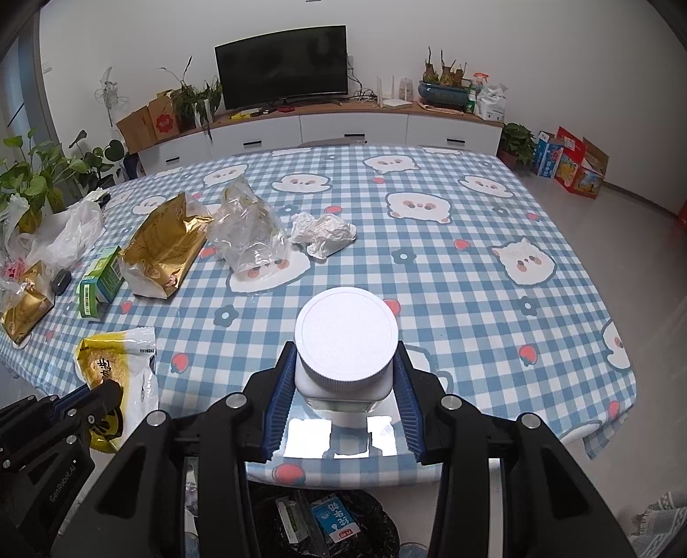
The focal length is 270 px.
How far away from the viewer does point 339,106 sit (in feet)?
4.189

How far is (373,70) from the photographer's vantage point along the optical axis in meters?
1.220

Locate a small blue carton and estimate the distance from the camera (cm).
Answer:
[338, 518], 40.4 cm

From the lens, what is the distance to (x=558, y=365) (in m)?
0.215

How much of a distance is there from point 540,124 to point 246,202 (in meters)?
2.106

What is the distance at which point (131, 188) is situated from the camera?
1.811 feet

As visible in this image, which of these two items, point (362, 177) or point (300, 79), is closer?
point (362, 177)

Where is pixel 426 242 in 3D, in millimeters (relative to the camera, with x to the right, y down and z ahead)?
(108, -48, 344)

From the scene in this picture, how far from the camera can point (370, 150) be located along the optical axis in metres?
0.549

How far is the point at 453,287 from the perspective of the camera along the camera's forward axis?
29.3 cm

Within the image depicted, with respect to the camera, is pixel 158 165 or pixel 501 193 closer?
pixel 501 193

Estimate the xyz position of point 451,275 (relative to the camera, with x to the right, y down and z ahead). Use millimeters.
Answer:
(126, -4, 304)

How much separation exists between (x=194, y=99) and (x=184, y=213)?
1374 millimetres

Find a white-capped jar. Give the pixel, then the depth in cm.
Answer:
(345, 344), 9.3 cm

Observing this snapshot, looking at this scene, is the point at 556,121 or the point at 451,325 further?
the point at 556,121

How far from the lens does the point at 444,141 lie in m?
1.332

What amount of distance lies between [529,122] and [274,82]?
1.685 metres

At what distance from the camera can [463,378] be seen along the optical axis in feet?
0.726

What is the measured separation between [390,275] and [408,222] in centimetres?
10.6
